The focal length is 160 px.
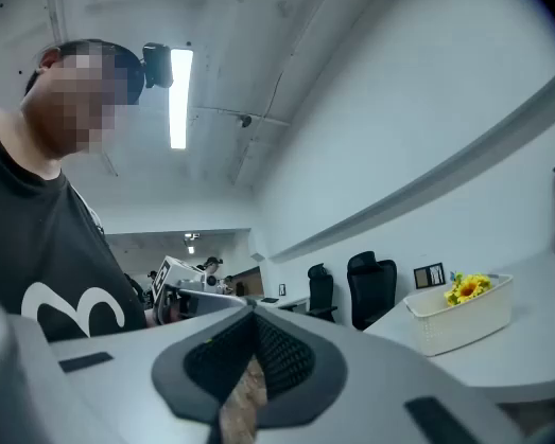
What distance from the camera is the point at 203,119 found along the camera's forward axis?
5.764ft

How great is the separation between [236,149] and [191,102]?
1.062 meters

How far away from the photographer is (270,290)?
2.696 m

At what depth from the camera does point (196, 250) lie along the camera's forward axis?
516.8 centimetres

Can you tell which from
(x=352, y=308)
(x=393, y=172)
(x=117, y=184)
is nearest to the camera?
(x=393, y=172)

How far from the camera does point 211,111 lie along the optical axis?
62.78 inches

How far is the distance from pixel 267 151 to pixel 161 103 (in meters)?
1.624

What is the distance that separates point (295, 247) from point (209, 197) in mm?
1768

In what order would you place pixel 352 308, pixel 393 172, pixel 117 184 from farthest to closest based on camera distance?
pixel 117 184 → pixel 352 308 → pixel 393 172

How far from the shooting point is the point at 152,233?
83.75 inches

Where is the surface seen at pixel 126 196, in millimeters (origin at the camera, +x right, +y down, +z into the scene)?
(-2534, -476, 2046)

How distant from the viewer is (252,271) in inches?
142.38

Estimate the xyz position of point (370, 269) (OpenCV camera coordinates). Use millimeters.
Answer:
(736, 363, 1149)

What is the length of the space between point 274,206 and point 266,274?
1242mm

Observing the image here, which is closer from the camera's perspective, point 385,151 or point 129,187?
point 385,151

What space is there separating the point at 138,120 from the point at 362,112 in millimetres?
2596

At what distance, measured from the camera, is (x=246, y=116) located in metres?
1.663

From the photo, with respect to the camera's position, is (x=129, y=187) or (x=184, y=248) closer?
(x=129, y=187)

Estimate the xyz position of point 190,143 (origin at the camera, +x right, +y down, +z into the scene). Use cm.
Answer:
(-126.0, -118.6, 205.5)

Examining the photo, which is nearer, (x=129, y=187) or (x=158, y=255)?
(x=129, y=187)

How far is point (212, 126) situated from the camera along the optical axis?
1.913 meters

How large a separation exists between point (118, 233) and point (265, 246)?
8.199 feet

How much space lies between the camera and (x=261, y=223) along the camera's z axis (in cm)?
294.5
